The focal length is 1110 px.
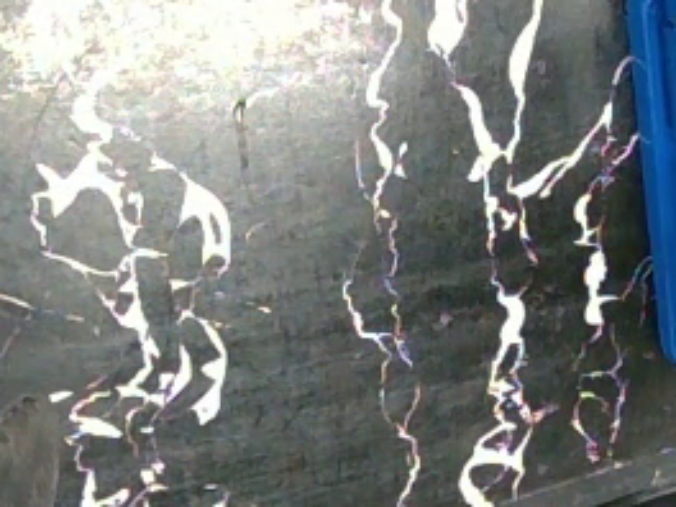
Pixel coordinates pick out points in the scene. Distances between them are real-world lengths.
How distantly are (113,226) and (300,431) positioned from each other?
0.096 meters

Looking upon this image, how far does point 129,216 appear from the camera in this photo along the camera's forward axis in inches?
11.90

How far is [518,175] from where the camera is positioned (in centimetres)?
34.6

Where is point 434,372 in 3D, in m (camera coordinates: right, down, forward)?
(0.033, 0.040, 0.367)

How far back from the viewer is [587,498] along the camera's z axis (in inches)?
16.81

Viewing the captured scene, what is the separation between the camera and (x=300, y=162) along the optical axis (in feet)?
1.034

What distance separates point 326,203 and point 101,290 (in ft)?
0.224

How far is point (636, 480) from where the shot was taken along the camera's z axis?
0.434 m

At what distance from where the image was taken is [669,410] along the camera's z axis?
1.384 feet

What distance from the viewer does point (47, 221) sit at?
294 millimetres

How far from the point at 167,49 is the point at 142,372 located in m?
0.095

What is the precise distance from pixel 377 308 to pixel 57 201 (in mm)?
106

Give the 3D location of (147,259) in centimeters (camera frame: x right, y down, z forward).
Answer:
(-5.2, 0.2, 30.9)

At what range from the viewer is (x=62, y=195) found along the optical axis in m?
0.292

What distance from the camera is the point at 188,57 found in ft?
0.950

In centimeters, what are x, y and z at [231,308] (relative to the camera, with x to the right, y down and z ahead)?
(-3.0, 1.6, 32.6)
